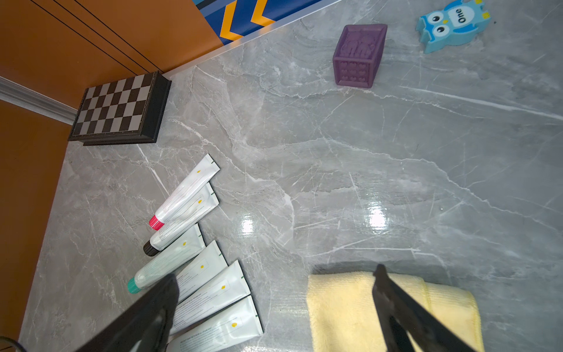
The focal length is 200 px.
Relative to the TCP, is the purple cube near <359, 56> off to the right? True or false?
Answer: True
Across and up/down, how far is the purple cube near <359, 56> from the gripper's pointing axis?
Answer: 4.3 in to the right / 3.9 in up
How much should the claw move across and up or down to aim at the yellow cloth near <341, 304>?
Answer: 3.0 in to the right / 5.7 in down
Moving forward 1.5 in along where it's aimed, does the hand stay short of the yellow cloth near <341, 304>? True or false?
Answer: True
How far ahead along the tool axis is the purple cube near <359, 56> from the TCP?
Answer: 9.5 in
